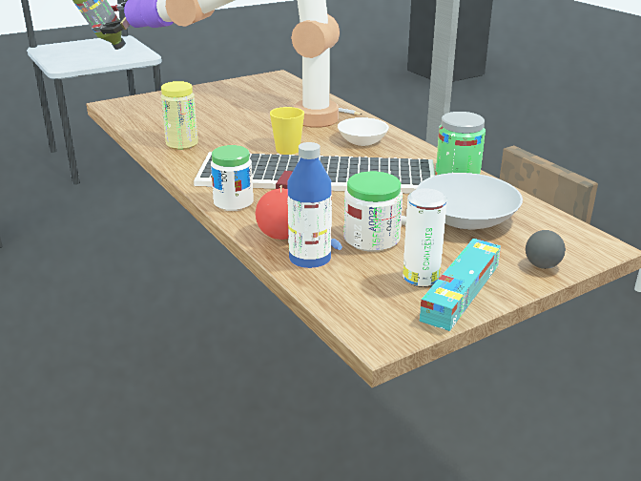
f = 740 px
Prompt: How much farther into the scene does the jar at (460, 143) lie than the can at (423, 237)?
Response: The jar at (460, 143) is farther by 0.29 meters.

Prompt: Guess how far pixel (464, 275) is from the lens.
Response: 1.00 meters or so.

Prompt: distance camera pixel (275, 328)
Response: The depth is 2.14 meters.

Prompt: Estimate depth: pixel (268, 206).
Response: The depth is 1.12 meters.

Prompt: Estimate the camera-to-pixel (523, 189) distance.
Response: Its depth is about 2.71 meters.

